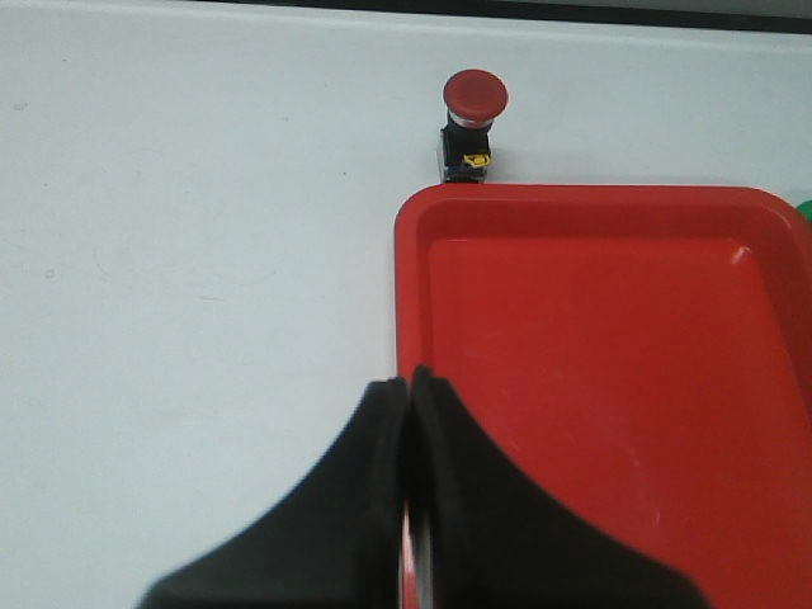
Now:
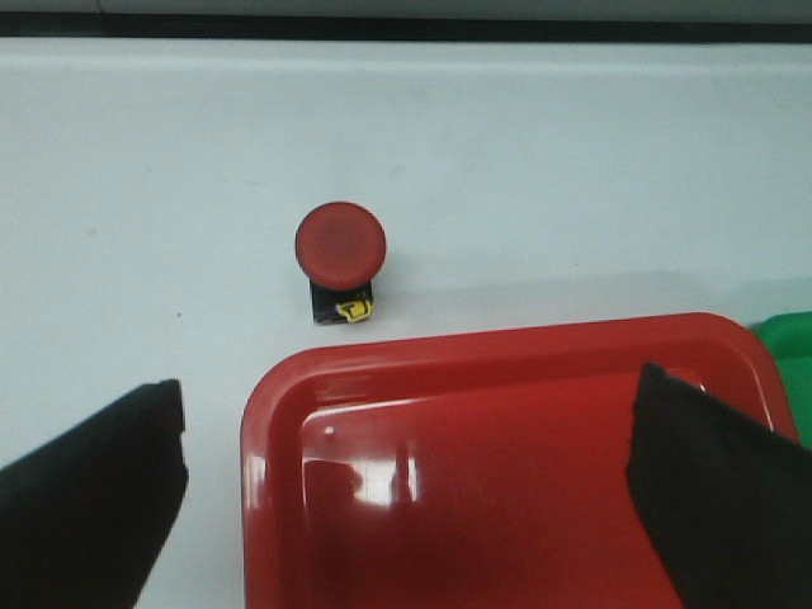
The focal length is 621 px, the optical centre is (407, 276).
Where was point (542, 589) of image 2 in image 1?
[618, 382]
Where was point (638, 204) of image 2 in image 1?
[697, 131]
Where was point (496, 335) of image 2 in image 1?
[584, 188]
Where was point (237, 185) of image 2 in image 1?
[388, 98]
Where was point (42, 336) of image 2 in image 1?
[248, 177]
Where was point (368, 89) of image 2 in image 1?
[484, 45]
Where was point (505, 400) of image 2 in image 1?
[589, 250]
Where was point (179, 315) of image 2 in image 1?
[343, 173]
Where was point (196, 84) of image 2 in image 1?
[360, 35]
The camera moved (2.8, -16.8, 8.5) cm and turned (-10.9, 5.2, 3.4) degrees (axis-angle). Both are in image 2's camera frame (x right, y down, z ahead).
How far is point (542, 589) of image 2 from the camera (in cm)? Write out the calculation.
In image 1: (618, 382)
Lens distortion: small
Without the rotation = (618, 382) rotated by (10.9, -5.2, -3.4) degrees = (557, 251)
Parallax in y = 251 - 589 = -338 px
Pixels from centre = 251 - 276 = -25 px
Depth = (focal length * move down - pixels from centre * move ahead) / parallax = (621 * (-16.8) - (-25) * 8.5) / (-338) = (-10432.8 - (-212.5)) / (-338) = -10220.3 / (-338) = 30.2 cm
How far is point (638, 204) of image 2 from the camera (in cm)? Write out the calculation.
In image 1: (697, 131)
Lens distortion: small
Without the rotation = (697, 131) rotated by (10.9, -5.2, -3.4) degrees = (635, -9)
Parallax in y = -9 - 204 = -213 px
Pixels from centre = -9 - 276 = -285 px
Depth = (focal length * move down - pixels from centre * move ahead) / parallax = (621 * (-16.8) - (-285) * 8.5) / (-213) = (-10432.8 - (-2422.5)) / (-213) = -8010.3 / (-213) = 37.6 cm
